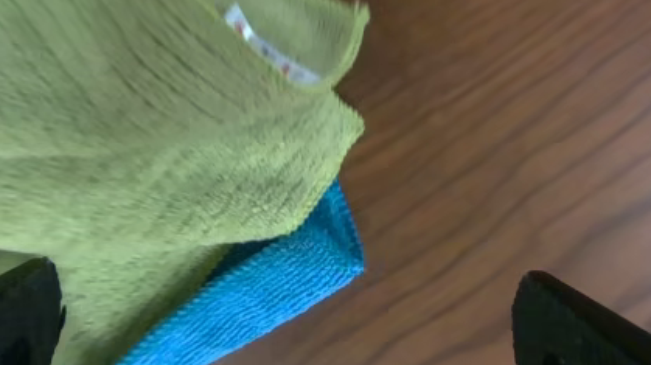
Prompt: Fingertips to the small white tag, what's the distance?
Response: roughly 0.077 m

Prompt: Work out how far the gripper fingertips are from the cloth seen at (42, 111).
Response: roughly 0.092 m

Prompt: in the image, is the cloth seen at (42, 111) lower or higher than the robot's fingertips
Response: higher

